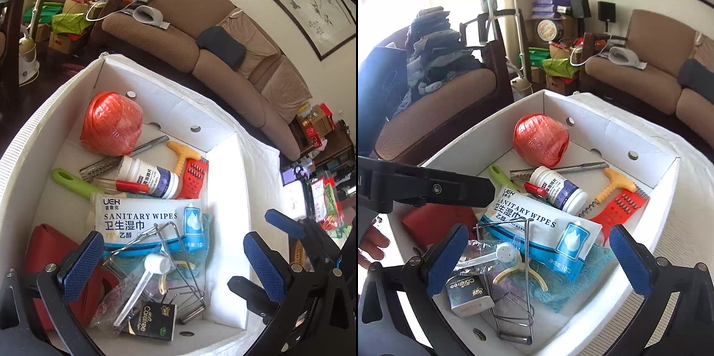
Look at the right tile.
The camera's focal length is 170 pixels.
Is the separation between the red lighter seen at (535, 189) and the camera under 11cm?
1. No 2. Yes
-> 1
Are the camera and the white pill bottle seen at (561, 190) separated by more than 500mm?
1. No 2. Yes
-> 1
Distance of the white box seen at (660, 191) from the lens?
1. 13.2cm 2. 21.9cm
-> 2
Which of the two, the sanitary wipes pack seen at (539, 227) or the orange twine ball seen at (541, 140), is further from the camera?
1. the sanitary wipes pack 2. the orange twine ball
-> 2
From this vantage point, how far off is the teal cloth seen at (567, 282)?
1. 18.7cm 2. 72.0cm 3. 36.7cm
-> 1
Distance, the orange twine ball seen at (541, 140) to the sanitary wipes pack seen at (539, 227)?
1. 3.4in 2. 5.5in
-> 2
